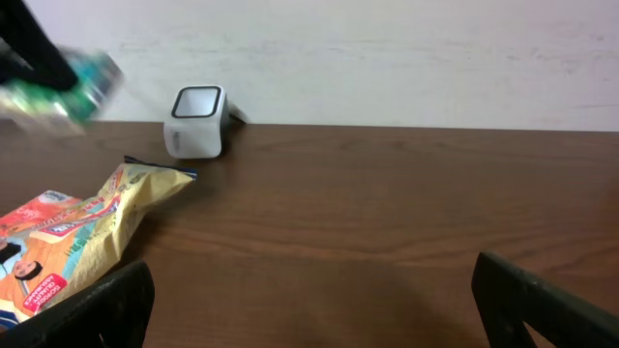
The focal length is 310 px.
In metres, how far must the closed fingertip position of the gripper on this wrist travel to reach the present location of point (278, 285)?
0.212

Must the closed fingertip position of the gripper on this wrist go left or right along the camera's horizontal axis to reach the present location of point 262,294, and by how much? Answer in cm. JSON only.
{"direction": "left", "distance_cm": 4.0}

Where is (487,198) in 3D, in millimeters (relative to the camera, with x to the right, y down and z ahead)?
(231, 33, 397)

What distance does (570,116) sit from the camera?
564 mm

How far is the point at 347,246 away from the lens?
0.334m

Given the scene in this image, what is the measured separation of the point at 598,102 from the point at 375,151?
411 mm

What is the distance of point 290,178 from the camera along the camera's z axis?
450 mm

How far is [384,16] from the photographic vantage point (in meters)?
0.511

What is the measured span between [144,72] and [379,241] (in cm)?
53.8

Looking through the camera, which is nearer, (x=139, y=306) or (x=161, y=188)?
(x=139, y=306)

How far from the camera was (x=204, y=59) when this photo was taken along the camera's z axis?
57.4 centimetres

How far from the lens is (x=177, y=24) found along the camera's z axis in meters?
0.548

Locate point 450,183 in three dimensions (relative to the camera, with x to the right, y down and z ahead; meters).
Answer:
(0.197, 0.014, 0.430)

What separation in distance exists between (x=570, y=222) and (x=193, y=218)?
43.7 centimetres

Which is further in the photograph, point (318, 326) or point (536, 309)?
point (318, 326)

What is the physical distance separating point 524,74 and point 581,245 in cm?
33.5

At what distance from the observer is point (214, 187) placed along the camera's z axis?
1.437 ft

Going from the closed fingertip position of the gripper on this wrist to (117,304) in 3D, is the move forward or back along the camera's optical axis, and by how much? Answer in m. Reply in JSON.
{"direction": "back", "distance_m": 0.019}

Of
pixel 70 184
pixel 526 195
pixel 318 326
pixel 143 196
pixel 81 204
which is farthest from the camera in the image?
pixel 70 184

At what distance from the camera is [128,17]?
550 mm

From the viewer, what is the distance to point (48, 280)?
245mm

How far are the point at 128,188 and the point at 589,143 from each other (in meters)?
0.692

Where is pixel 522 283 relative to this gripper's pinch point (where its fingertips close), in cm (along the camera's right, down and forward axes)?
(5.1, -0.9, -2.2)

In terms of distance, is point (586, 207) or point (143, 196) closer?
point (143, 196)

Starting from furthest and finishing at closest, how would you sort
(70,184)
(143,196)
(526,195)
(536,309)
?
1. (70,184)
2. (526,195)
3. (143,196)
4. (536,309)

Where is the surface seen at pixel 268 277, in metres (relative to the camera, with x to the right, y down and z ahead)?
(-0.037, 0.101, 0.301)

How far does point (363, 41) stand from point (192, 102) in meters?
0.306
